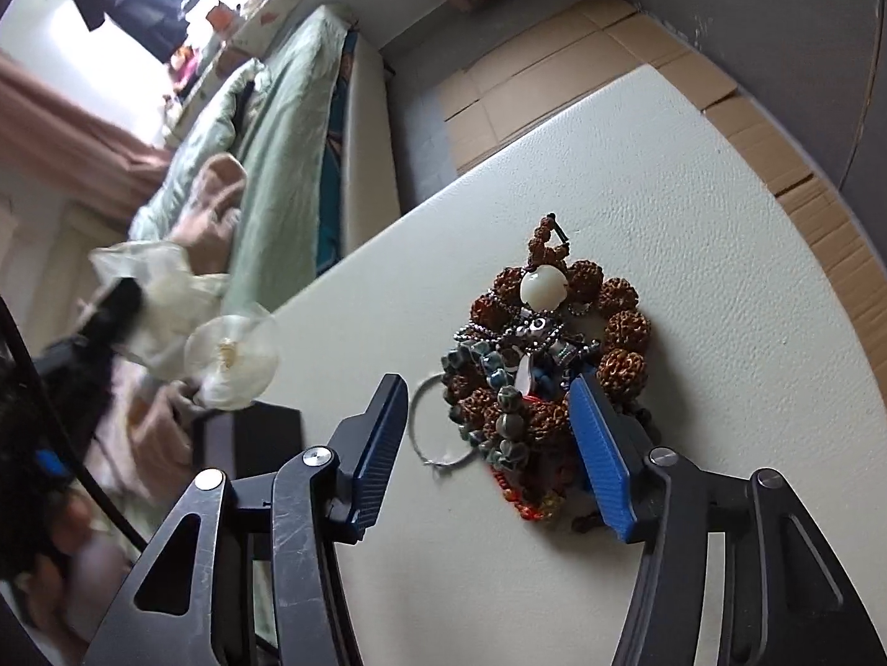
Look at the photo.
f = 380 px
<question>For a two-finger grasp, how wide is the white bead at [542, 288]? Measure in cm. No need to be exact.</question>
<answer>2 cm</answer>
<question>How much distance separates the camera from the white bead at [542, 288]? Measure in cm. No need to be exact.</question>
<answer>15 cm</answer>
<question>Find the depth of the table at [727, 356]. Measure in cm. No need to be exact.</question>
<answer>13 cm</answer>
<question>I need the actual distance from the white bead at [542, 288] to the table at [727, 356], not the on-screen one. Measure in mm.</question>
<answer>82 mm</answer>
